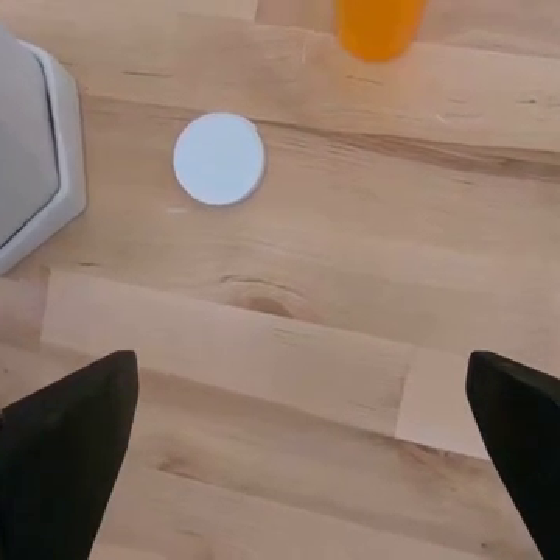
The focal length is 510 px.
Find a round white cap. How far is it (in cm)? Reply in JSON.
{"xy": [221, 147], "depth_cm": 24.8}
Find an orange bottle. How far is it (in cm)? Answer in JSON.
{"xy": [380, 45], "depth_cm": 22.3}
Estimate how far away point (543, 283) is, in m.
0.23
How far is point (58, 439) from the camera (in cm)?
7.3
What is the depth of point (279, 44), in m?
0.24
